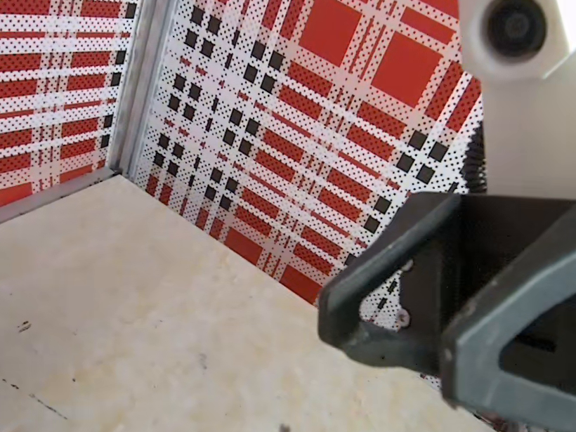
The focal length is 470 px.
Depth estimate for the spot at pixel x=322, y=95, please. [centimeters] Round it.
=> 67 cm
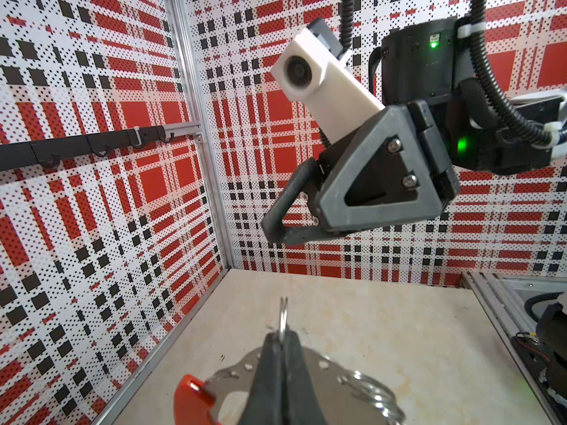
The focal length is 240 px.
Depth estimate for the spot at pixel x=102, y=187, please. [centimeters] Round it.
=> 47 cm
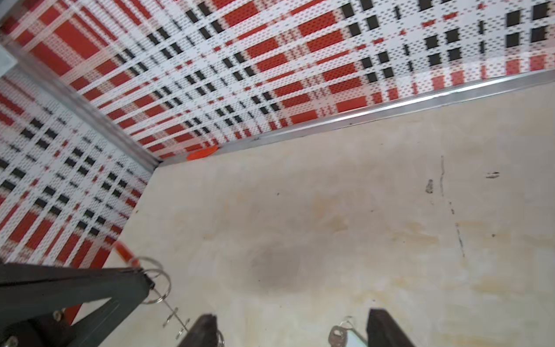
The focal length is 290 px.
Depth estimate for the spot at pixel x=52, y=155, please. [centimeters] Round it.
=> 74 cm
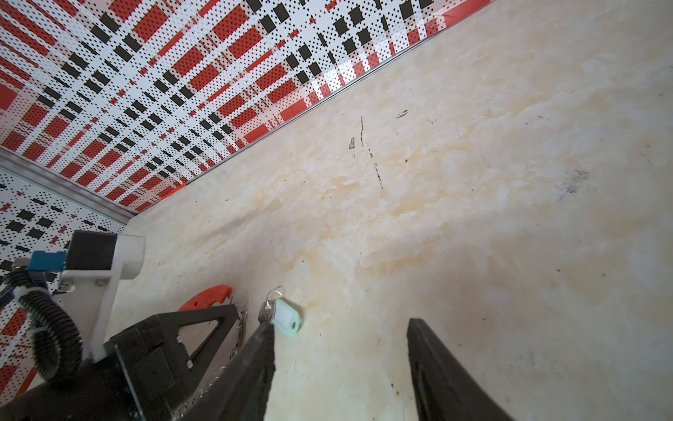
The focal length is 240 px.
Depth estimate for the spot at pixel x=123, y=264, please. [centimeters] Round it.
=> 19 cm
